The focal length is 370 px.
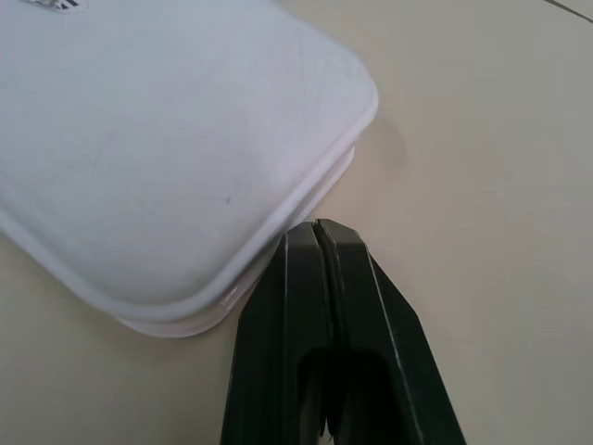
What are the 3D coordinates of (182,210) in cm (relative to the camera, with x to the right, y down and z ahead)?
(-2.3, -0.2, 7.8)

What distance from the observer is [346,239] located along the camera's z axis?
0.07 meters

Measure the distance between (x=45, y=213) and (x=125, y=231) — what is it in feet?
0.06

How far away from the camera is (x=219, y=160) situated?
0.283 ft

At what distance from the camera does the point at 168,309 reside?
7.0cm

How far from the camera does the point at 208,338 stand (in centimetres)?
8.4

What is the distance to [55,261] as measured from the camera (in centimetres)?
7.7

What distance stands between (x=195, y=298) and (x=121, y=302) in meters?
0.01

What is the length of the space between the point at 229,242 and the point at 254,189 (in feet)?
0.05

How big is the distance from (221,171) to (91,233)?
0.03m

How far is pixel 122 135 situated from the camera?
0.09 metres

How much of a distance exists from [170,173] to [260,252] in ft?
0.09

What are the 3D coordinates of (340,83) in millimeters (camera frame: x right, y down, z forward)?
(14, -40, 105)

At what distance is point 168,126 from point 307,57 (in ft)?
0.15

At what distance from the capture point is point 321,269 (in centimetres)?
6.6

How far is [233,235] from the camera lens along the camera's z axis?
0.08 meters

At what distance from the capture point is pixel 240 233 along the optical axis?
7.8cm

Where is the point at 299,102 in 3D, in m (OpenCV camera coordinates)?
(0.002, -0.032, 0.098)

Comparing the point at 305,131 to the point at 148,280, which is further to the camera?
the point at 305,131
